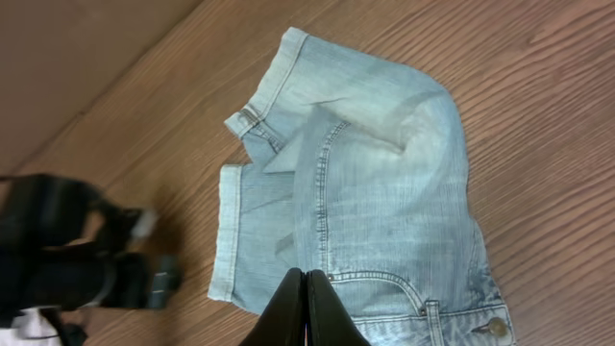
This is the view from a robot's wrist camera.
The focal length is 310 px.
Question: What's the z-distance of pixel (139, 92) from the camera? Answer in a sentence.
Answer: It's 21.6 inches away.

Question: How far is pixel (543, 267) from where the picture was taken? Answer in a sentence.
Answer: Pixel (543, 267) sits about 13.2 inches away.

Question: How far away from the viewer does pixel (492, 171) sit? Answer in a sentence.
Answer: I'd estimate 14.3 inches.

